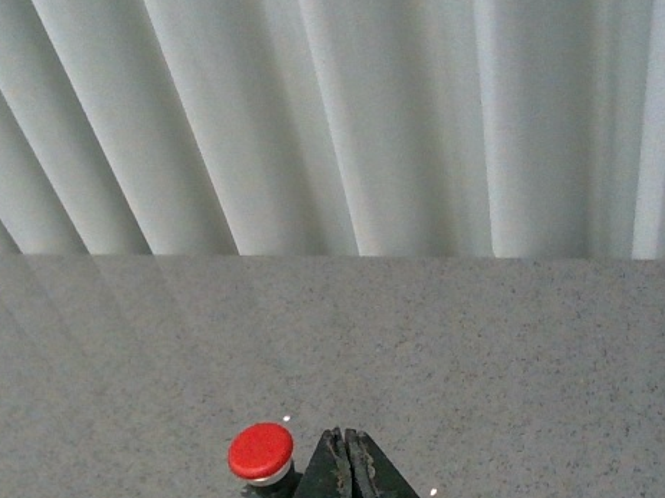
> Do you know how wide the red button at pixel x=263, y=448 is?
A) 3.6cm B) 1.2cm C) 0.7cm D) 2.1cm
A
> Tell me how far into the scene the red button at pixel x=263, y=448 sits, measured from the camera.
A) 31.6cm B) 15.3cm
A
